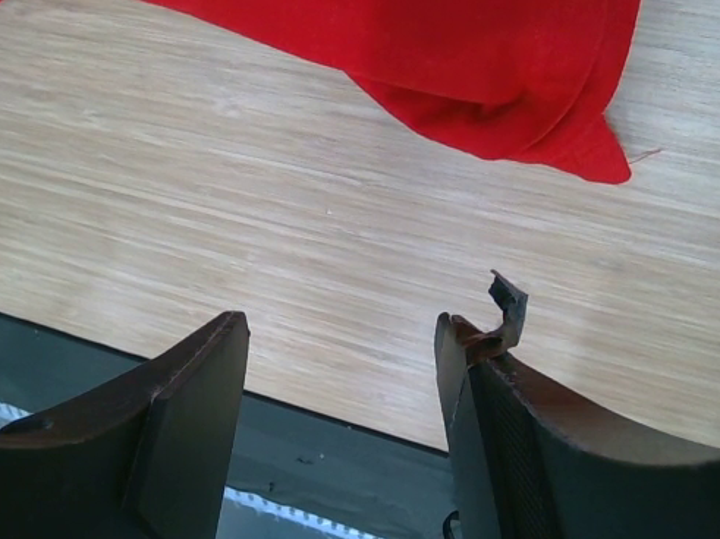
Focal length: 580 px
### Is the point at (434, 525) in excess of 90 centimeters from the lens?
Nope

